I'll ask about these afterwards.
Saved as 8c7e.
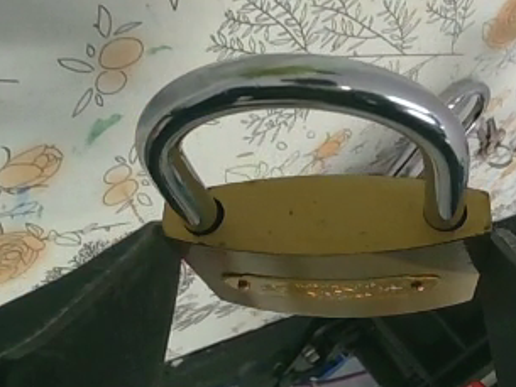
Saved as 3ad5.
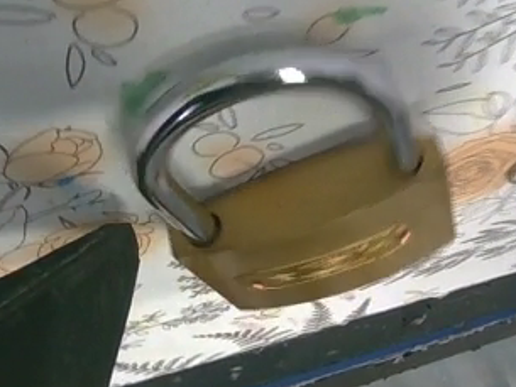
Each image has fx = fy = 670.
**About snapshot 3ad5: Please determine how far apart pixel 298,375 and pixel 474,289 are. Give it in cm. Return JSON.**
{"answer_cm": 9.9}

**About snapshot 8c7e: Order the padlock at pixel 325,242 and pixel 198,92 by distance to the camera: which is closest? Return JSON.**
{"answer": "pixel 198,92"}

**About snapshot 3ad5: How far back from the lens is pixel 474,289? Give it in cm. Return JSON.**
{"answer_cm": 29.9}

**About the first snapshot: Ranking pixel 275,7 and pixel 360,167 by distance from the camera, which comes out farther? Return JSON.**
{"answer": "pixel 360,167"}

